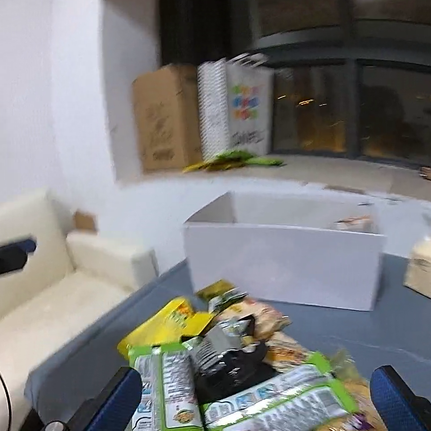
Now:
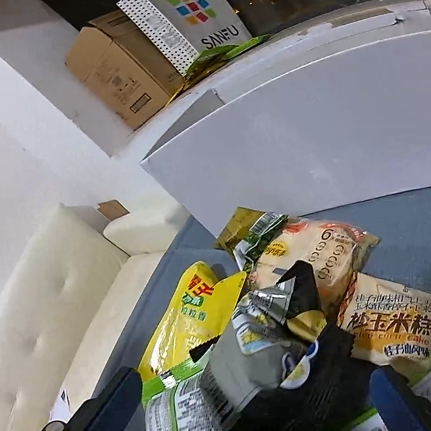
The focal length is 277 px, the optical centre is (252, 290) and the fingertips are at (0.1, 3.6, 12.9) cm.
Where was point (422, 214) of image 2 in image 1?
[317, 318]
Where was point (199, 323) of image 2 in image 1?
[182, 328]
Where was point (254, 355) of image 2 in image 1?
[232, 337]
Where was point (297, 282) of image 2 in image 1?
[250, 323]
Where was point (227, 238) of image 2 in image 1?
[208, 292]
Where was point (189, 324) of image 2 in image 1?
[175, 326]
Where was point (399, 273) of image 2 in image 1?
[296, 337]
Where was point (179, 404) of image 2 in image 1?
[166, 361]
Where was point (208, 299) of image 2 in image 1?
[189, 318]
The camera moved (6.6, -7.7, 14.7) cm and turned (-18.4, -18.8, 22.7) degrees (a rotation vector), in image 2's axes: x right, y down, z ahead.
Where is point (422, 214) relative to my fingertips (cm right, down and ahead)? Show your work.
In image 1: (317, 318)
Lens distortion: too large to triangulate
Estimated depth ~ 16.4 cm
Right of the camera ~ 12.1 cm
Down from the camera ~ -5.4 cm
From the fingertips = (right, down, depth) - fingertips = (12.1, -5.4, 16.4) - (0.1, 3.6, 12.9) = (12.0, -9.0, 3.5) cm
Between the fingers? no
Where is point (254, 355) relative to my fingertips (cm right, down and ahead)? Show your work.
In image 1: (232, 337)
Lens distortion: small
With the camera's turn undone = (232, 337) rotated by (18.4, 18.8, -22.7) degrees = (325, 234)
Shift in y = 234 - 355 = -121 px
Pixels from centre = 234 - 290 = -56 px
Depth = (focal length * move down - pixels from centre * move ahead) / shift = (277 * (-7.7) - (-56) * 14.7) / (-121) = (-2132.9 - (-823.2)) / (-121) = -1309.7 / (-121) = 10.8 cm
Right of the camera = (x - centre x) * depth / focal length = (254 - 252) * 10.8 / 277 = 0.1 cm
Down from the camera = (y - centre y) * depth / focal length = (355 - 290) * 10.8 / 277 = 2.5 cm
From the fingertips = (right, down, depth) - fingertips = (0.1, 2.5, 10.8) - (0.1, 3.6, 12.9) = (0.0, -1.1, -2.1) cm
Between the fingers? maybe
